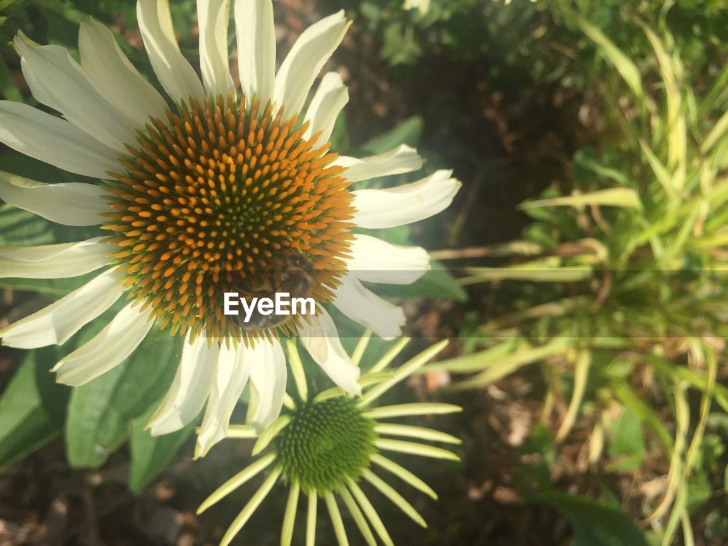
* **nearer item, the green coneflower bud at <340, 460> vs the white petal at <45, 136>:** white petal
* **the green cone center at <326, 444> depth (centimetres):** 12.1
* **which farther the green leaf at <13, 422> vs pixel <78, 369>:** green leaf at <13, 422>
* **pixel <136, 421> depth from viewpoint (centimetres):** 12.5
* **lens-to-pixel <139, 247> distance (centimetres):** 10.7
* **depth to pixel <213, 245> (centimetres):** 10.8
